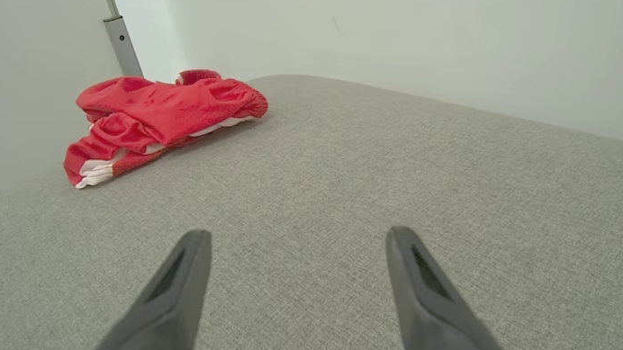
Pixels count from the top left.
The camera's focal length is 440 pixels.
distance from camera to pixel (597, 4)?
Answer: 47.0 cm
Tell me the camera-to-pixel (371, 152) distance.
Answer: 35.4 cm
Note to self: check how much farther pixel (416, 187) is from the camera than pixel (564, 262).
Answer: 8.1 cm
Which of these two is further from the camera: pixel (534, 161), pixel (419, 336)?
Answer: pixel (534, 161)
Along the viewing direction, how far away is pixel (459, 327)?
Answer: 7.8 cm
